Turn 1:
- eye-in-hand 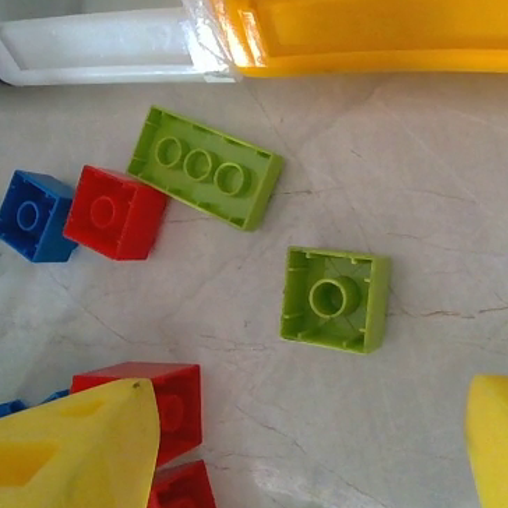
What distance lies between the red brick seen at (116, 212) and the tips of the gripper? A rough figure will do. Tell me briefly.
About 15 centimetres from the red brick seen at (116, 212).
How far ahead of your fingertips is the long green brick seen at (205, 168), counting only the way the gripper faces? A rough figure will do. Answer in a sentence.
I'd say 14 centimetres.
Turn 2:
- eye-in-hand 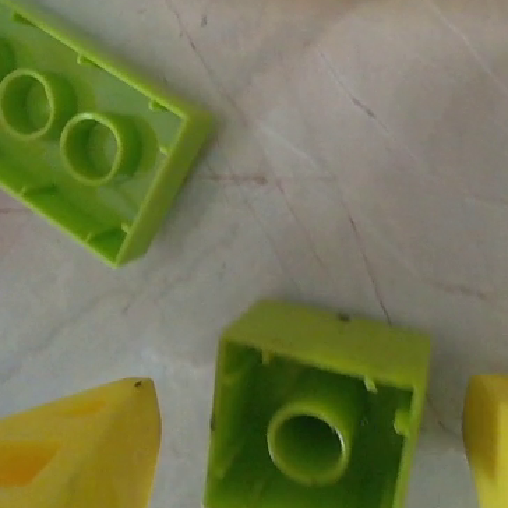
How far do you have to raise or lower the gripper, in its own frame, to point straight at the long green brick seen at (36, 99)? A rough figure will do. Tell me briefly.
4 centimetres up in the wrist view.
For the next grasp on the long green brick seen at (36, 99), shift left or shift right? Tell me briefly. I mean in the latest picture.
Left, that's it.
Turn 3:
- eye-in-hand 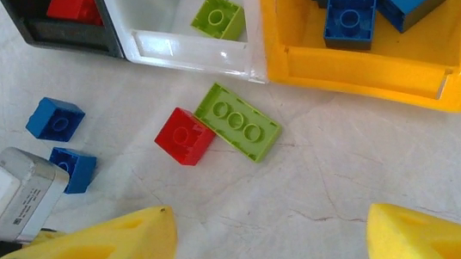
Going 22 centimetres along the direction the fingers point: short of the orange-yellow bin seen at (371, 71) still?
No.
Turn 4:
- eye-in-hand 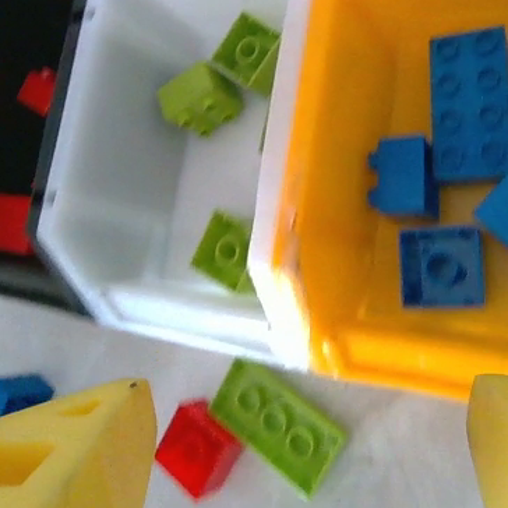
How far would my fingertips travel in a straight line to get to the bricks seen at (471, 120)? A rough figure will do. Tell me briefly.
Around 16 centimetres, I'd say.
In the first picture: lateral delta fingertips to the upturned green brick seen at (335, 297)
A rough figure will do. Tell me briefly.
About 1 centimetre right.
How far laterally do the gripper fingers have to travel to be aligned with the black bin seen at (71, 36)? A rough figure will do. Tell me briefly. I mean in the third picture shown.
Maybe 17 centimetres left.
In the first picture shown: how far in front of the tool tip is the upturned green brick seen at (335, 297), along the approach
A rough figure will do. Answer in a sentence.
I'd say 9 centimetres.
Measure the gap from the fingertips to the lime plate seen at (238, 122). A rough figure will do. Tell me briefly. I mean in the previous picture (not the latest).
16 centimetres, roughly.
